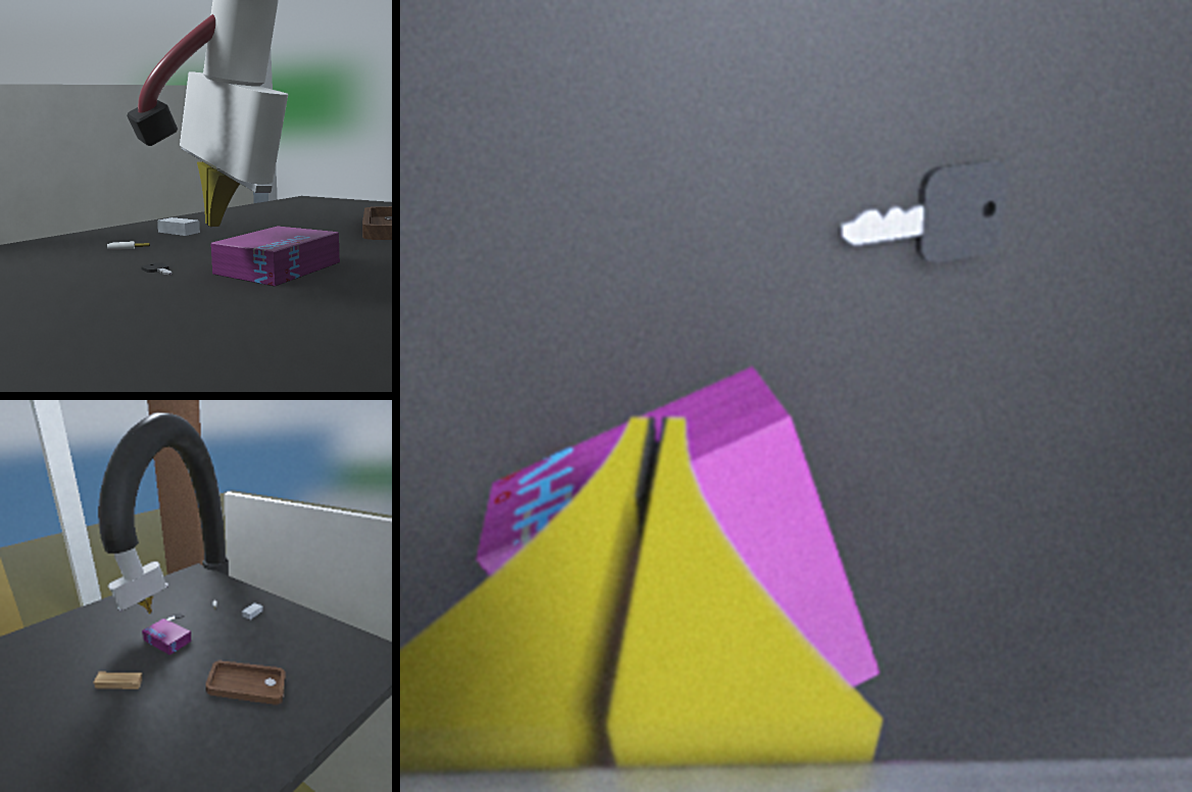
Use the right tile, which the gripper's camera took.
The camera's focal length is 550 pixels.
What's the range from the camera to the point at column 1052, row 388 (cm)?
Around 18.2 centimeters
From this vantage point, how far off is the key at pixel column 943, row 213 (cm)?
Around 13.9 centimeters
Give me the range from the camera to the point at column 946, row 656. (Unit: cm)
Around 22.8 centimeters
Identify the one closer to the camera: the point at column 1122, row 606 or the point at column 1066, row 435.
The point at column 1066, row 435
